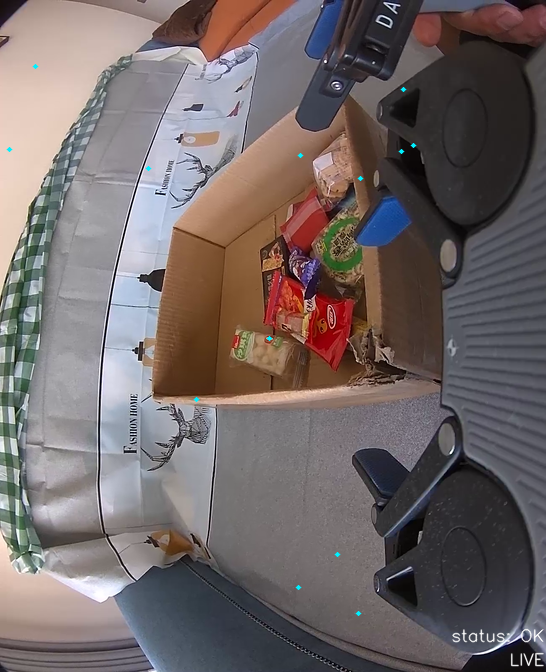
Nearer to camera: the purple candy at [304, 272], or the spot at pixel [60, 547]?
the purple candy at [304, 272]
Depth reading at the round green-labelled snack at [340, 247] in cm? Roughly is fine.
29 cm
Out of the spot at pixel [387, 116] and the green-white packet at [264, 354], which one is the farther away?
the green-white packet at [264, 354]
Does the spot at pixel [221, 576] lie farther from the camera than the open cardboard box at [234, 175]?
yes
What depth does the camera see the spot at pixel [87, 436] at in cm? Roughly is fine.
52 cm
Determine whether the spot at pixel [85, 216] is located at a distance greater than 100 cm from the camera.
no
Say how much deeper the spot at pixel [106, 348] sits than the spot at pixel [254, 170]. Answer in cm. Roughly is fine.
23 cm
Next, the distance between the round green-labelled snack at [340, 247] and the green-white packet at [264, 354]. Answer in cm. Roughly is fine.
14 cm
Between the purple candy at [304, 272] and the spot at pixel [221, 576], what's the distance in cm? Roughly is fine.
51 cm
